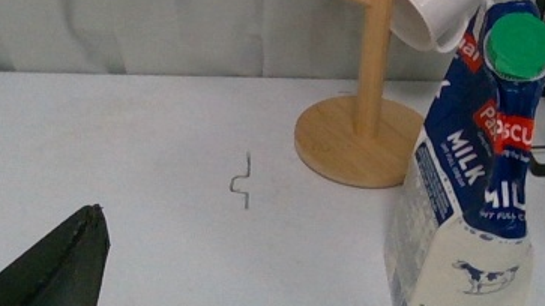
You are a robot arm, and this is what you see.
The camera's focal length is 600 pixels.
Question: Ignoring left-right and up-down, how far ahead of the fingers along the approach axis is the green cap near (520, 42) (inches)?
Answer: 6.9 in

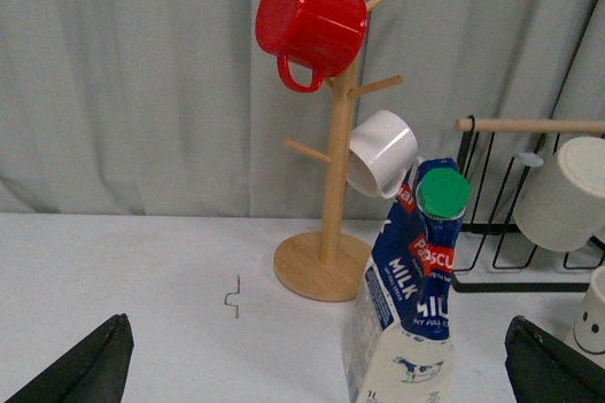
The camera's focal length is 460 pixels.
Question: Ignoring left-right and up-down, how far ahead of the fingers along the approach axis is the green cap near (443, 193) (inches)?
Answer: 6.9 in

